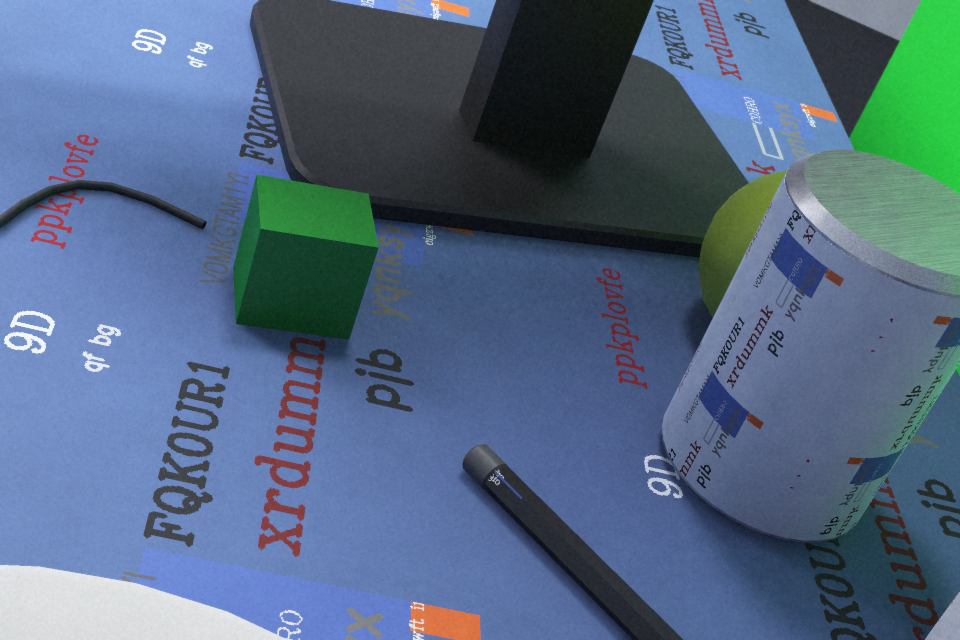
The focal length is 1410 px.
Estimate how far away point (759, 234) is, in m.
0.436
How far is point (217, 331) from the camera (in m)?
0.458
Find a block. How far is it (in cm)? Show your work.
Location: (303, 258)
Endpoints: (293, 331), (318, 185)
Apparent size = √((318 − 293)² + (331 − 185)²) = 148 px
Actual size ≈ 4.9 cm
Depth = focal length × actual size / apparent size = 1410 × 4.9 / 148 = 46.7 cm
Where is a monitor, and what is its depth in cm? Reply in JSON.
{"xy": [499, 129], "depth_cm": 59.3}
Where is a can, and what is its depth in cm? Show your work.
Location: (823, 348)
Endpoints: (742, 527), (920, 172)
Apparent size = √((920 − 742)² + (527 − 172)²) = 397 px
Actual size ≈ 12.6 cm
Depth = focal length × actual size / apparent size = 1410 × 12.6 / 397 = 44.8 cm
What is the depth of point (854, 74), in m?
2.608
